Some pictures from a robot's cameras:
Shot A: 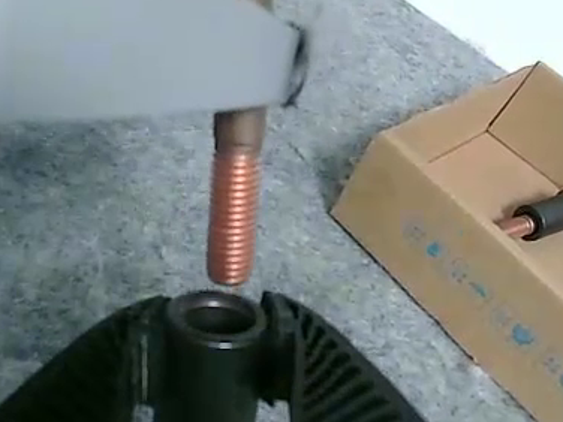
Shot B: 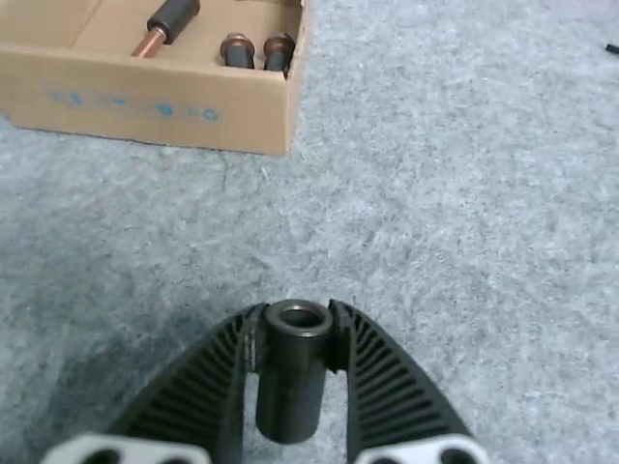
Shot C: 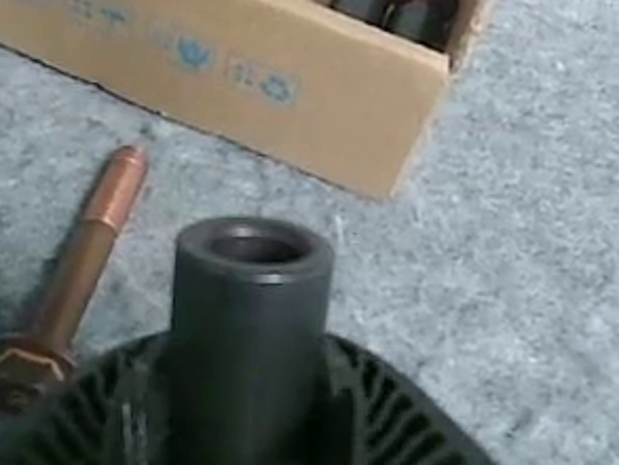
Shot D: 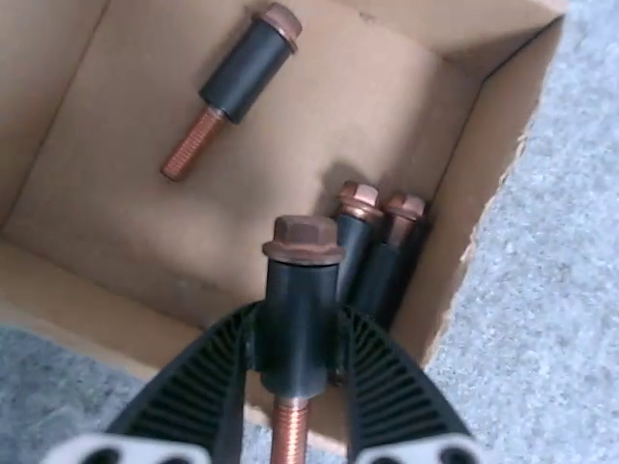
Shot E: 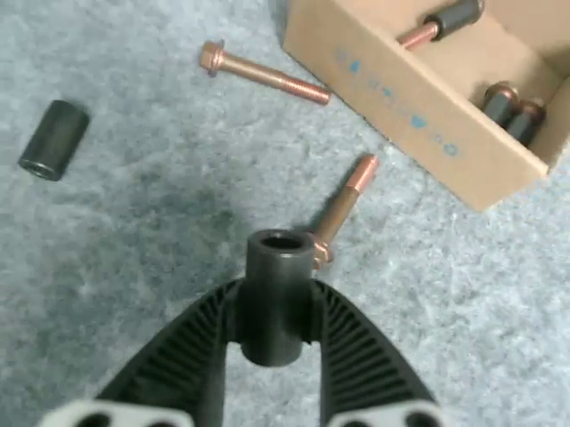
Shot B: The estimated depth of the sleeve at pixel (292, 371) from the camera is 118 millimeters.
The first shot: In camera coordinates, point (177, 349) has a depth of 114 millimeters.
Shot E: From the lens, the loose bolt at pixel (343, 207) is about 202 millimeters away.
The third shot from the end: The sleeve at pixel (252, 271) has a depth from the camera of 112 millimeters.
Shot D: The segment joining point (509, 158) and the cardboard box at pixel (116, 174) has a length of 144 millimeters.
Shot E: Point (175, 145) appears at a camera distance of 204 millimeters.
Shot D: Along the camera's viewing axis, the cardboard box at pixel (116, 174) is 173 millimeters out.
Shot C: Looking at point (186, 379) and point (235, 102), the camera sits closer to point (186, 379).
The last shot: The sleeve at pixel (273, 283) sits 109 millimeters from the camera.
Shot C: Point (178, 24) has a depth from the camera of 230 millimeters.
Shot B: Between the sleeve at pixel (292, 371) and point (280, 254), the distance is 91 millimeters.
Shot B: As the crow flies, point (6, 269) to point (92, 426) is 84 millimeters.
